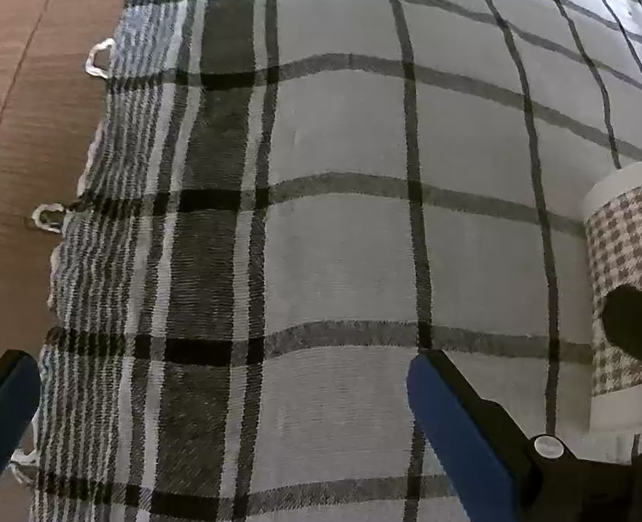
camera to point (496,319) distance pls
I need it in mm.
~160 millimetres.
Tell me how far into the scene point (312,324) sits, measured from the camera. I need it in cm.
~14.9 centimetres.
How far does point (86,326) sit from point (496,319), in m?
~0.148 metres.
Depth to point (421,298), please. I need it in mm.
~157 millimetres.
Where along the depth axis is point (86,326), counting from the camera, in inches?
~5.4 inches.
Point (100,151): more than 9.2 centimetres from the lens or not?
Yes.
